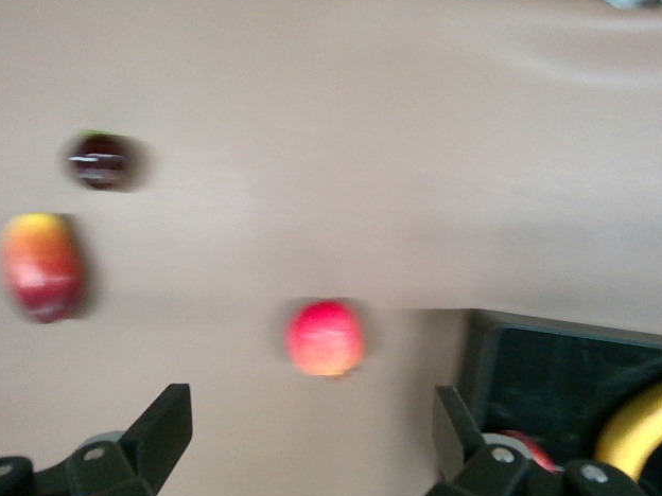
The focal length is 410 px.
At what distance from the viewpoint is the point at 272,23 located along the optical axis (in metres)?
0.451

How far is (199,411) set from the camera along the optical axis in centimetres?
49.2

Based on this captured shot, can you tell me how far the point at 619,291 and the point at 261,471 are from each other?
469 mm

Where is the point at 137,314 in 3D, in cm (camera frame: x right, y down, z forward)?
(-22.8, 7.8, 48.5)

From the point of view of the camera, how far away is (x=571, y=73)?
0.441 metres

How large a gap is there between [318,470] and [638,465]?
14.69 inches

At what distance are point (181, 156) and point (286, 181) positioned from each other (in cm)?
12.2

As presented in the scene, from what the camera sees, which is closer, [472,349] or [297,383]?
[472,349]

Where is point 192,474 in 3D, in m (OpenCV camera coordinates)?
(-0.169, 0.277, 0.499)

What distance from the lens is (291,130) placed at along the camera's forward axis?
459mm

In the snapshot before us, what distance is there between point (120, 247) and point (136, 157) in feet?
0.346

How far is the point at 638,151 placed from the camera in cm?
44.5

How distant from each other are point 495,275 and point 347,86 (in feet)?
0.882

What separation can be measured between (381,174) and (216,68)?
217mm

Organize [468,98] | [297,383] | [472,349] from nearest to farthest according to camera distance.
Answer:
[472,349]
[468,98]
[297,383]

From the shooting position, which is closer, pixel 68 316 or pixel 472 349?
pixel 472 349

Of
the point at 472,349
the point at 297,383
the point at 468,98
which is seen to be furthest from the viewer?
the point at 297,383

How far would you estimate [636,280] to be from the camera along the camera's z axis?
0.456 metres

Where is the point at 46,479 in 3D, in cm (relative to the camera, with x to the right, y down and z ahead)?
(-7.1, 5.8, 10.2)

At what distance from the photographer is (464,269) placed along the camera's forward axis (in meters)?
0.463

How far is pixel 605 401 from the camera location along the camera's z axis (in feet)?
1.535

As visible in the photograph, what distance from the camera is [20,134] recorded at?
1.548 ft

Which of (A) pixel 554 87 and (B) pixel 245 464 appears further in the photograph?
(B) pixel 245 464
